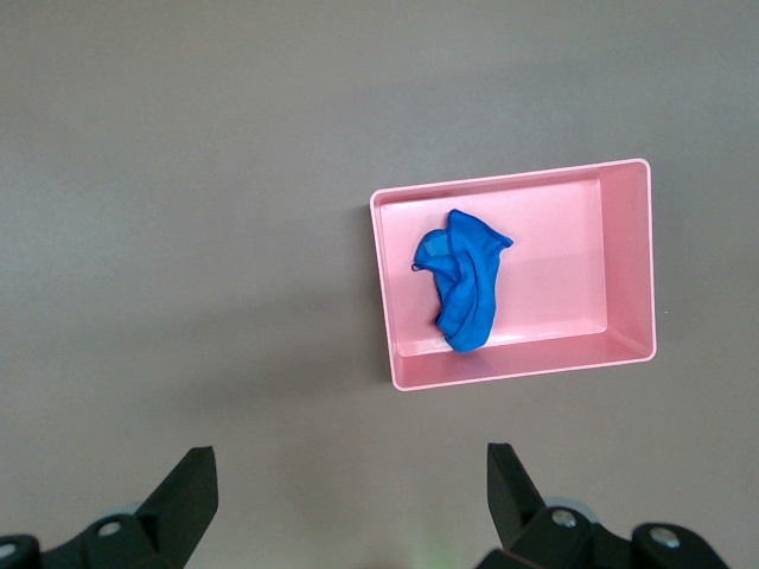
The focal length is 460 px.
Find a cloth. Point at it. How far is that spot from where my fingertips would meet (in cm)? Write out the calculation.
Where the fingertips would meet: pixel (352, 453), depth ~ 16.4 cm
Cloth: pixel (465, 286), depth ~ 60.2 cm
Forward = object depth - fingertip depth = 60.2 - 16.4 = 43.8 cm
Right of the fingertips ~ 11.9 cm
Down from the fingertips ~ -6.0 cm
Total distance = sqrt(forward**2 + right**2 + down**2) = sqrt(43.8**2 + 11.9**2 + (-6.0)**2) = 45.8 cm
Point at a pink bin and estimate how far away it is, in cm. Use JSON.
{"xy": [635, 262], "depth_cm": 56.0}
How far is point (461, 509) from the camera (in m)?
0.686
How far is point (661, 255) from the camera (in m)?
0.624
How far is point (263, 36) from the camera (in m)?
0.581
